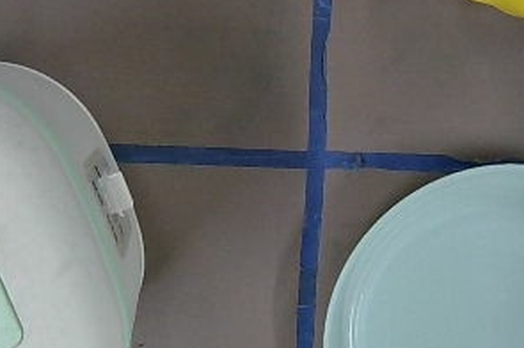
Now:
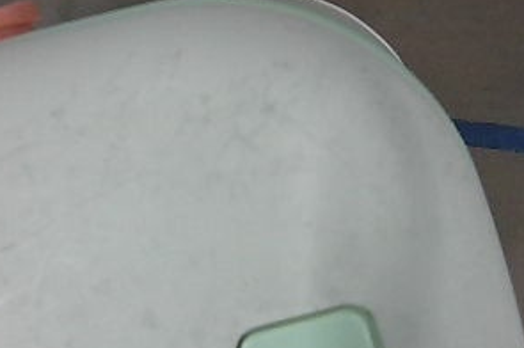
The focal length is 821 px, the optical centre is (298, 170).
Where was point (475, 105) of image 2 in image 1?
[152, 133]
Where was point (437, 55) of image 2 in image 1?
[123, 100]
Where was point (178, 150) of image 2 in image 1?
out of view
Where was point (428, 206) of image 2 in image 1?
[5, 164]
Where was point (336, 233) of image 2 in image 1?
out of view
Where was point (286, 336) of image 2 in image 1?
out of view
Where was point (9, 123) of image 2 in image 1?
out of view
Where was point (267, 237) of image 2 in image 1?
out of view
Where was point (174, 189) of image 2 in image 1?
out of view
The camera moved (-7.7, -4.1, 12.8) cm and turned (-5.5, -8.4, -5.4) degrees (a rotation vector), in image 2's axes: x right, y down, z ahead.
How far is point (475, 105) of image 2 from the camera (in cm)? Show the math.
Match in image 1: (152, 133)
Lens distortion: small
Without the rotation = (152, 133) rotated by (5.5, 8.4, 5.4) degrees = (281, 47)
Parallax in x = 281 - 475 = -194 px
Pixels from centre = 281 - 298 = -17 px
Depth = (focal length * move right - pixels from centre * move ahead) / parallax = (821 * (-7.7) - (-17) * 12.8) / (-194) = (-6321.7 - (-217.6)) / (-194) = -6104.1 / (-194) = 31.5 cm
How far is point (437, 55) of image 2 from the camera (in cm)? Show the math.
Match in image 1: (123, 100)
Lens distortion: small
Without the rotation = (123, 100) rotated by (5.5, 8.4, 5.4) degrees = (255, 11)
Parallax in x = 255 - 437 = -182 px
Pixels from centre = 255 - 298 = -43 px
Depth = (focal length * move right - pixels from centre * move ahead) / parallax = (821 * (-7.7) - (-43) * 12.8) / (-182) = (-6321.7 - (-550.4)) / (-182) = -5771.3 / (-182) = 31.7 cm
